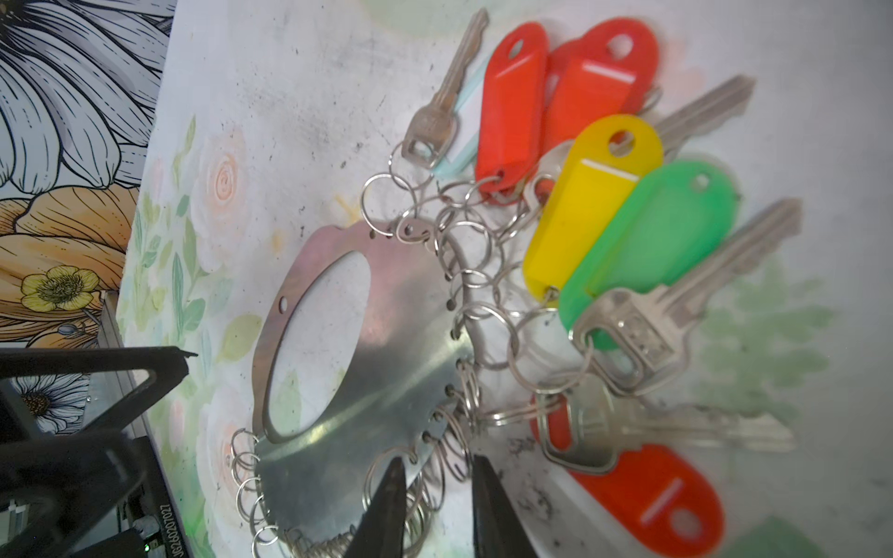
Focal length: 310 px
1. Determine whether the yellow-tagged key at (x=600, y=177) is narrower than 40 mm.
Yes
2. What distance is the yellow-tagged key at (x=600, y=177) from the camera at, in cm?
About 8.1 cm
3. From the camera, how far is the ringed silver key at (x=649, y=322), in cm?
About 8.1 cm
